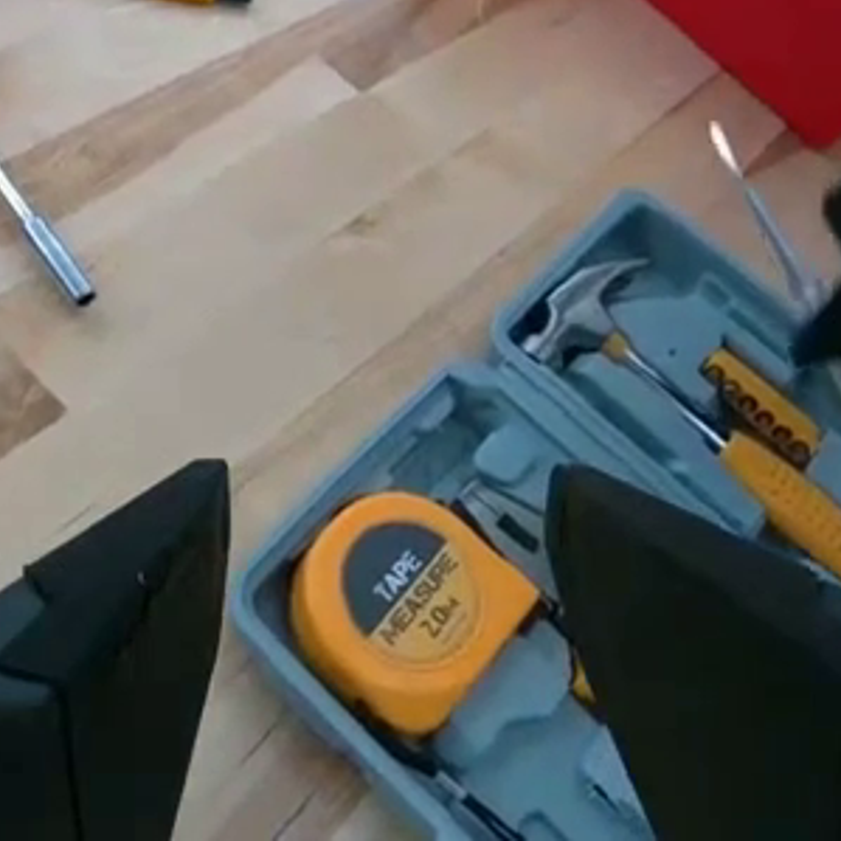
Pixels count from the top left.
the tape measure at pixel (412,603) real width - 5.8 cm
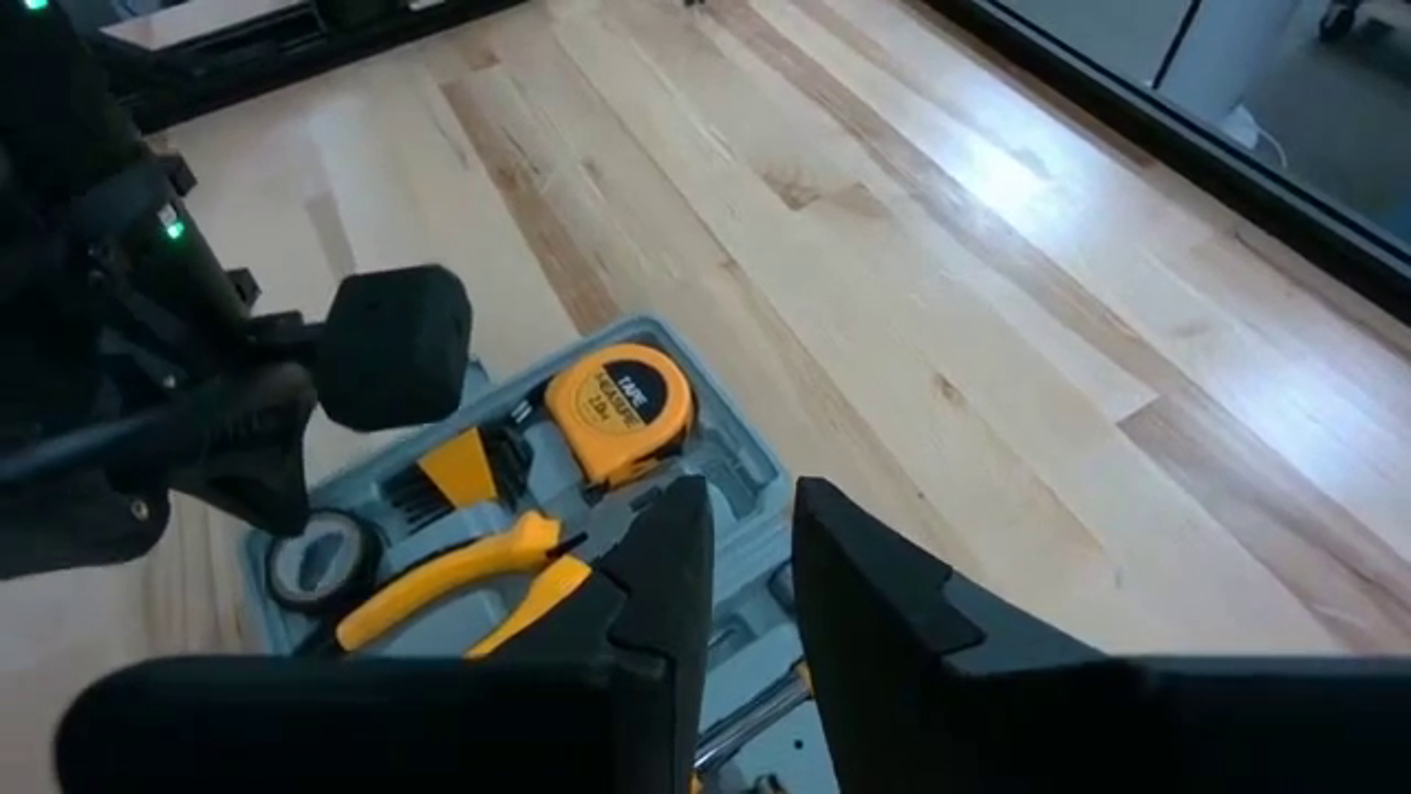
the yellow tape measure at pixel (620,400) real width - 5.7 cm
